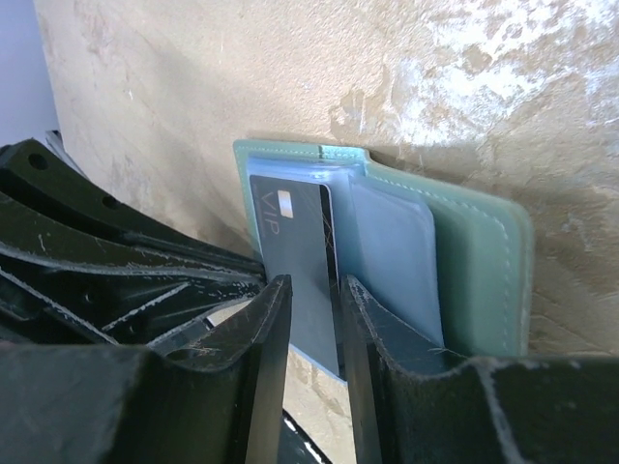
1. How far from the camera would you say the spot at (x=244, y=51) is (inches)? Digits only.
6.8
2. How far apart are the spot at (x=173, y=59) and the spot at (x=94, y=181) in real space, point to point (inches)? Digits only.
11.6
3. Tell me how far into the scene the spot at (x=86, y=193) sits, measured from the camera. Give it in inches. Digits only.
6.6
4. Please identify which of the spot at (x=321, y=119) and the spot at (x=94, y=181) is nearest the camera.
spot at (x=321, y=119)
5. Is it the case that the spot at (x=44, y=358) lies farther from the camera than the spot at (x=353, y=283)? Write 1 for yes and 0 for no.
0
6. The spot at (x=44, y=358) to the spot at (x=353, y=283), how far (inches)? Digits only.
4.1
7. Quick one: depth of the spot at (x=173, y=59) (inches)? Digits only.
8.8
